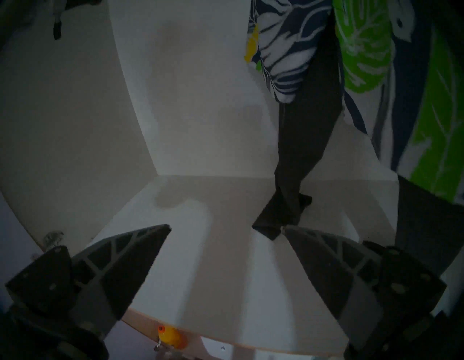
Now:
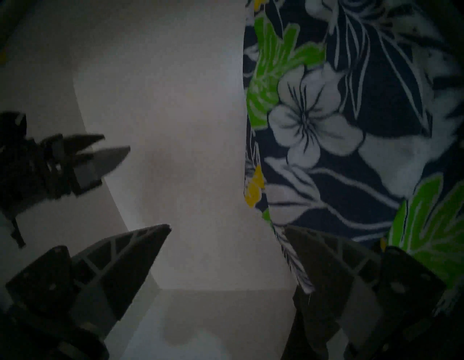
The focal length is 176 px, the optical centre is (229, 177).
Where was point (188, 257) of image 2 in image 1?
[185, 135]
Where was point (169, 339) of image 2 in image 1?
[158, 205]
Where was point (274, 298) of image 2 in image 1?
[257, 181]
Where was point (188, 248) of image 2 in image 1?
[185, 125]
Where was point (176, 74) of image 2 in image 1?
out of view
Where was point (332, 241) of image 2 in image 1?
on the gripper
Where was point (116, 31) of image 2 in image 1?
out of view
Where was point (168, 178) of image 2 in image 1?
[174, 48]
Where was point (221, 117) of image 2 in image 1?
out of view
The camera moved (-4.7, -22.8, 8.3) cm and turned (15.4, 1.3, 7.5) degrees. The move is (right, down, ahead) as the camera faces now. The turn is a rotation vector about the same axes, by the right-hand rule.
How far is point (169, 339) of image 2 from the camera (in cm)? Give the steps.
Same point in image 1: (158, 205)
Lens distortion: too large to triangulate
Depth by eye ≈ 46.6 cm
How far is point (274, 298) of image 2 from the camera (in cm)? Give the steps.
Same point in image 1: (257, 181)
Lens distortion: too large to triangulate
Depth by eye ≈ 54.4 cm
